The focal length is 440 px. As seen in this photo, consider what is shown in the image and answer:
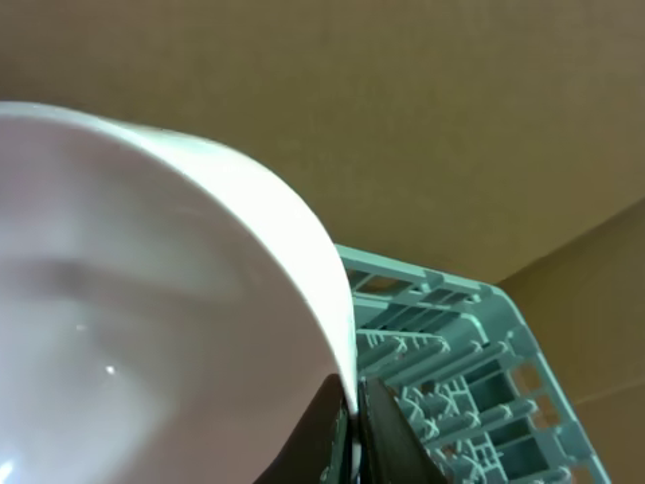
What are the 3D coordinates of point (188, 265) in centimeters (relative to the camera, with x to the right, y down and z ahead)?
(-3.7, 0.7, 12.4)

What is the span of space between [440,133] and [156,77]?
160 mm

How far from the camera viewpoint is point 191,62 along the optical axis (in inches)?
6.67

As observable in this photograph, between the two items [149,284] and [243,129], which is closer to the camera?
[149,284]

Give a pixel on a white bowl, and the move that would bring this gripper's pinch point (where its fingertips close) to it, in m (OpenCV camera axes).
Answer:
(102,323), offset (-0.069, -0.011, 0.034)

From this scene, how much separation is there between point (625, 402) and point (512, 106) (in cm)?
46.8

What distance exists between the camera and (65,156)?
0.320ft

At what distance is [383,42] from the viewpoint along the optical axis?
0.19 metres

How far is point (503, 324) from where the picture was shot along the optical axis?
1.432 feet

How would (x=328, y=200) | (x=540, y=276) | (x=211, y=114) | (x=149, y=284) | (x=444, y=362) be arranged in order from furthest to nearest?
(x=540, y=276)
(x=444, y=362)
(x=328, y=200)
(x=211, y=114)
(x=149, y=284)

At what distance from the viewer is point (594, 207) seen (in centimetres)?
46.7

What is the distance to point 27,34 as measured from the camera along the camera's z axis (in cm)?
14.4

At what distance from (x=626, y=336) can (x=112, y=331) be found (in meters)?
0.60

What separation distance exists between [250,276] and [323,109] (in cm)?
11.8

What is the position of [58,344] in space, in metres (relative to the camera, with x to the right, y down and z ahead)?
(-0.072, 0.028, 0.123)

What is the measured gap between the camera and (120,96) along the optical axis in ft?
0.57

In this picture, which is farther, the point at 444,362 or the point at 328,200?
the point at 444,362

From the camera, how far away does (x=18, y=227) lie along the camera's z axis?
0.11 m
